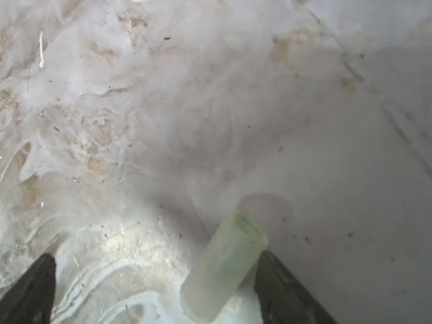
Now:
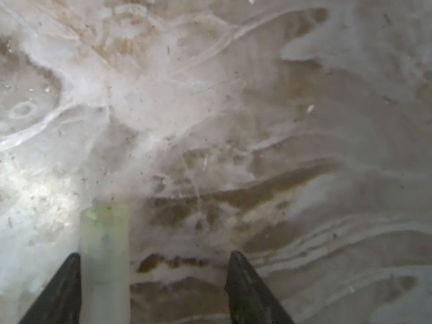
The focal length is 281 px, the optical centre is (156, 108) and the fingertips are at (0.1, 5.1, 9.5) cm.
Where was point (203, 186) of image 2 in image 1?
[15, 274]
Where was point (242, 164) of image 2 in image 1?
[25, 253]
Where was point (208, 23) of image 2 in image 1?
out of view
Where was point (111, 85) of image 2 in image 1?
out of view
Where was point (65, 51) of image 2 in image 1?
out of view
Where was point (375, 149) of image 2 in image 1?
[81, 214]
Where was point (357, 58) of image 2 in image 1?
[51, 161]
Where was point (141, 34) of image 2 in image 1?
out of view
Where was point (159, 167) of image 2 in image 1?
out of view
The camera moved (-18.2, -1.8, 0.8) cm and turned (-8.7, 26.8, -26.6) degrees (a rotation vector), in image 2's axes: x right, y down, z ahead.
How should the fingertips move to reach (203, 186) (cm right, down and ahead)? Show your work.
Match in image 1: (15, 274)
Lens distortion: small
With the camera's turn undone = (15, 274) rotated by (8.7, -26.8, 26.6) degrees = (-292, 141)
Disparity in x = -292 - 203 = -495 px
Pixels from centre = -292 - 156 = -448 px
Depth = (focal length · move right - pixels from centre · move ahead) / disparity = (281 · (-18.2) - (-448) · 0.8) / (-495) = (-5114.2 - (-358.4)) / (-495) = -4755.8 / (-495) = 9.6 cm
Right of the camera ≈ 1.6 cm
Down from the camera ≈ 2.5 cm
From the fingertips = (right, down, depth) - fingertips = (1.6, 2.5, 9.6) - (0.1, 5.1, 9.5) = (1.5, -2.6, 0.1) cm
Between the fingers? no
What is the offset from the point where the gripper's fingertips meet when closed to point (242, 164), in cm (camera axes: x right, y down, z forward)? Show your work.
Match in image 1: (25, 253)
Lens distortion: small
With the camera's turn undone = (25, 253) rotated by (8.7, -26.8, 26.6) degrees = (-257, 119)
Disparity in x = -257 - 242 = -499 px
Pixels from centre = -257 - 156 = -413 px
Depth = (focal length · move right - pixels from centre · move ahead) / disparity = (281 · (-18.2) - (-413) · 0.8) / (-499) = (-5114.2 - (-330.4)) / (-499) = -4783.8 / (-499) = 9.6 cm
Right of the camera = (x - centre x) · depth / focal length = (242 - 156) · 9.6 / 281 = 2.9 cm
Down from the camera = (y - centre y) · depth / focal length = (164 - 108) · 9.6 / 281 = 1.9 cm
From the fingertips = (right, down, depth) - fingertips = (2.9, 1.9, 9.6) - (0.1, 5.1, 9.5) = (2.8, -3.2, 0.1) cm
Between the fingers? no
